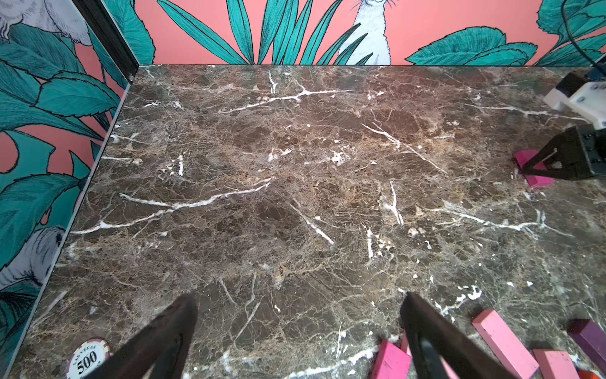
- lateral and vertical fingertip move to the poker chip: 23 centimetres to the left and 17 centimetres down
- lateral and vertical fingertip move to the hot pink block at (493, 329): 24 centimetres to the right and 17 centimetres down
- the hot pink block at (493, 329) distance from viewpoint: 26 centimetres
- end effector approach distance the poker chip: 7 centimetres
